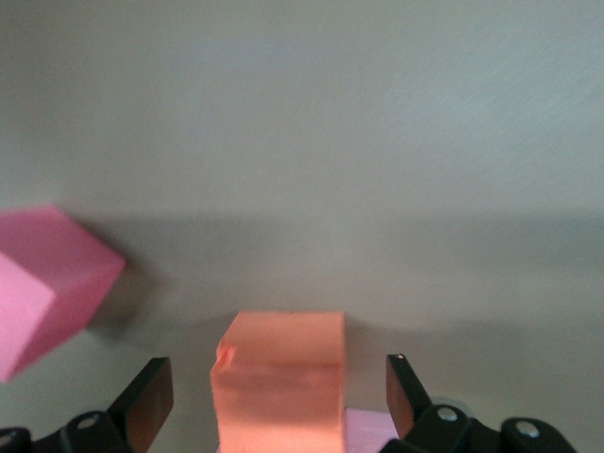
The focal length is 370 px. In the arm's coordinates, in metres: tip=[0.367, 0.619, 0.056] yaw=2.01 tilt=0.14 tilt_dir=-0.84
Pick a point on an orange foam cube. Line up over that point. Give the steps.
Orange foam cube: at (277, 373)
Where the gripper would land: (283, 351)
Gap right in the picture ≈ -0.001 m
Gap up in the picture ≈ -0.006 m
Picture right, in the arm's axes = (cos(yaw), sin(yaw)) = (cos(2.01), sin(2.01)) = (-0.425, 0.905)
Picture up, in the arm's axes = (-sin(yaw), cos(yaw)) = (-0.905, -0.425)
Move = gap right * picture right + gap up * picture up = -0.001 * (-0.425, 0.905) + (-0.006) * (-0.905, -0.425) = (0.006, 0.002) m
Goal = tip + move = (0.367, 0.619) + (0.006, 0.002) = (0.373, 0.621) m
Distance to move = sqrt(0.006^2 + 0.002^2) = 0.006 m
Already lined up (within 0.02 m)? 0.006 < 0.02, so yes
